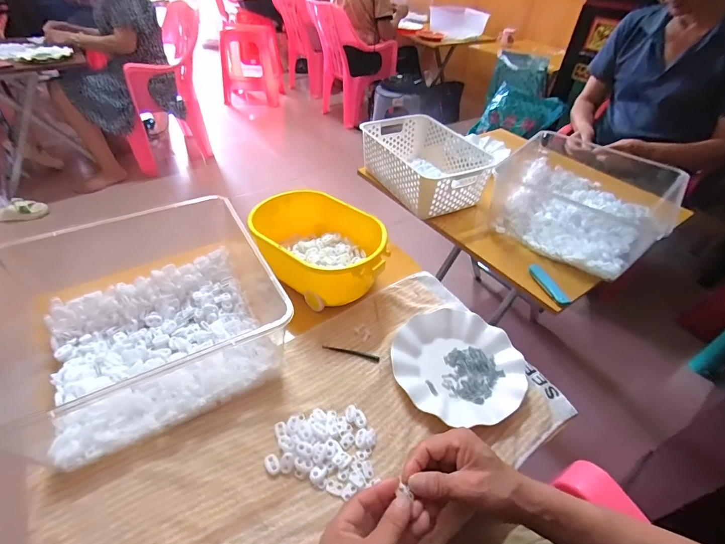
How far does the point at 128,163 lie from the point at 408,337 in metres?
1.958

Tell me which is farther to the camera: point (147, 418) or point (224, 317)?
point (224, 317)

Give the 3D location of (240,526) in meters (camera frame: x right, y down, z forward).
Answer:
(-0.126, 0.262, 0.381)

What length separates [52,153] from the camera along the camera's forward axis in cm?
195.6

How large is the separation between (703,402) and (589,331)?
38.5cm

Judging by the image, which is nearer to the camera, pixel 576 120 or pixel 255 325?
pixel 255 325

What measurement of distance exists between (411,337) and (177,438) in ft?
1.075

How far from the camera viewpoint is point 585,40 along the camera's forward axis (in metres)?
1.444

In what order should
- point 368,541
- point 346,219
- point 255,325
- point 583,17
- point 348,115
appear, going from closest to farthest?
1. point 368,541
2. point 255,325
3. point 346,219
4. point 583,17
5. point 348,115

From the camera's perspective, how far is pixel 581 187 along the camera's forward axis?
2.781 feet

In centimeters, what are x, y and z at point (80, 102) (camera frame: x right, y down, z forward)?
(-127.5, -76.5, 166.9)

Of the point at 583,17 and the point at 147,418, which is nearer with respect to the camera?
the point at 147,418

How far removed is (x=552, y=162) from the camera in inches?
42.83

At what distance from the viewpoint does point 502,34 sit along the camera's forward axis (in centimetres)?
226.3

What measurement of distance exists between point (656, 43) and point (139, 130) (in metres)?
2.040

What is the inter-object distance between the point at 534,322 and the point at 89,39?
7.054 ft

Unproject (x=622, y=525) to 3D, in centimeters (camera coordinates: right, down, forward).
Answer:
(24.7, 24.1, 35.1)

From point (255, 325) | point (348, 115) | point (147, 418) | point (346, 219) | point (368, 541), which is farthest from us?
point (348, 115)

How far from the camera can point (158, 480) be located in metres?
0.409

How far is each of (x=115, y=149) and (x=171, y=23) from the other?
77.4cm

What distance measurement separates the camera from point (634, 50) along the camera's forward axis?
109.9cm

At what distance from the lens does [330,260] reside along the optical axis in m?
0.636

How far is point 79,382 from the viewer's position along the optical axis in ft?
1.535
